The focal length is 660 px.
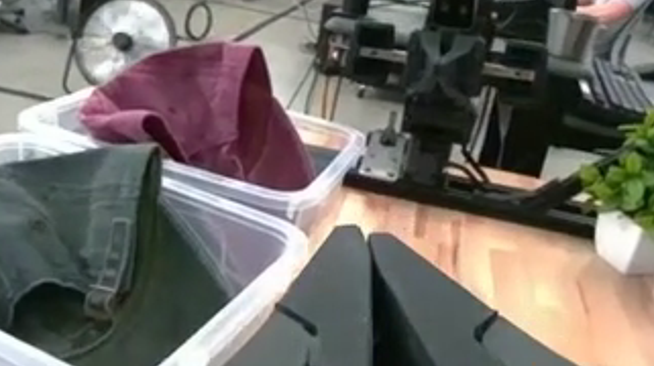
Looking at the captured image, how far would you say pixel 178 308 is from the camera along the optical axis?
1.369ft

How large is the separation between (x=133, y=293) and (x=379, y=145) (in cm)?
62.3

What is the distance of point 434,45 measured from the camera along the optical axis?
2.493 ft

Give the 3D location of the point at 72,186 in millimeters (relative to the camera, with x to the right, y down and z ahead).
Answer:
(-180, 2, 462)

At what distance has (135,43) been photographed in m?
3.402

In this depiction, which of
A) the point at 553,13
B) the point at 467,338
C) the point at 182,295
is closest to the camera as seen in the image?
the point at 467,338

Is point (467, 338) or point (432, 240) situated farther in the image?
point (432, 240)

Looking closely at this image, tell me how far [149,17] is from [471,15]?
3.076 meters

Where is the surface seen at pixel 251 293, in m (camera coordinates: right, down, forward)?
(-0.040, 0.058, 0.354)

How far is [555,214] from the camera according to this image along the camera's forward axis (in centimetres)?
88.8

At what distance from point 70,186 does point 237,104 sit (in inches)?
7.17

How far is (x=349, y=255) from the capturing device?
0.315ft

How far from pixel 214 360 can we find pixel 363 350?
0.901 ft

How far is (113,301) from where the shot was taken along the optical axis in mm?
415

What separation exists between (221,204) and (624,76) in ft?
4.104

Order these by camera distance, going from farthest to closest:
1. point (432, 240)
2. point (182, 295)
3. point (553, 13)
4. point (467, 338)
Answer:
point (553, 13) > point (432, 240) > point (182, 295) > point (467, 338)

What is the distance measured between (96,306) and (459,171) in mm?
657

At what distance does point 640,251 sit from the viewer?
2.539ft

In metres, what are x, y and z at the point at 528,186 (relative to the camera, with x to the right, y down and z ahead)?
(0.304, 0.004, 1.006)

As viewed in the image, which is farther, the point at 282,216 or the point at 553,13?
the point at 553,13

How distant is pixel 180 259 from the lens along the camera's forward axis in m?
0.441

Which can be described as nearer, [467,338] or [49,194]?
[467,338]

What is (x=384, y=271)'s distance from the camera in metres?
0.090
